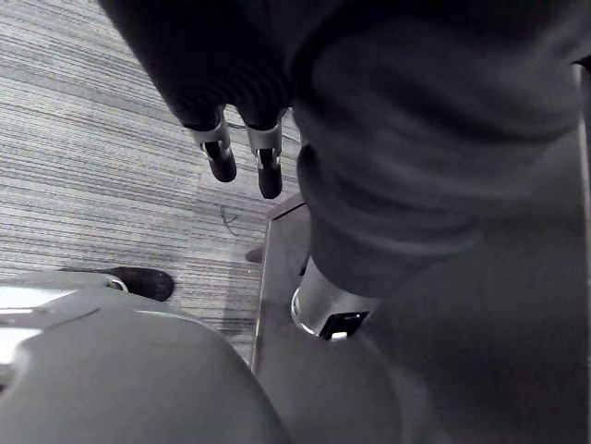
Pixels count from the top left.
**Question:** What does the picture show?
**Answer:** It shows dark robotic fingers and a silvery cylindrical part near a dark flat surface, above a grey striped floor.

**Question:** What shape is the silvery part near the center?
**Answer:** Roughly cylindrical

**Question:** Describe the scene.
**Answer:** A dark robotic hand or gripper, with two black-tipped metallic fingers, reaches in from the top of the view. Below it is a dark flat surface with a silvery cylindrical part in front of it, and a smooth grey rounded object fills the lower left. The floor behind has a pattern of fine grey stripes.

**Question:** What is the distance between the camera and the striped floor at (84, 166)? Tell me briefly.
**Answer:** It's 48.4 cm away.

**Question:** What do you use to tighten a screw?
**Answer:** A screwdriver

